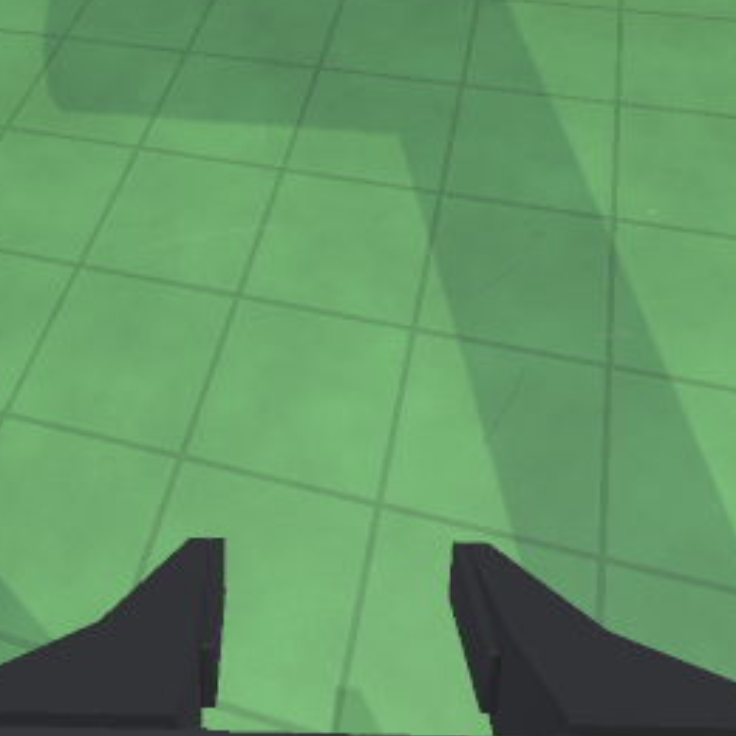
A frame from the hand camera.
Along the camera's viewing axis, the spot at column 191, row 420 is 26 centimetres out.
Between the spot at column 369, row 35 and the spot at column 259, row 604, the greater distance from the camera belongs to the spot at column 369, row 35.
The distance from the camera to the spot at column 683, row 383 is 27 centimetres.
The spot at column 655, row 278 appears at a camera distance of 29 centimetres.
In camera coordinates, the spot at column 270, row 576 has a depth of 24 centimetres.
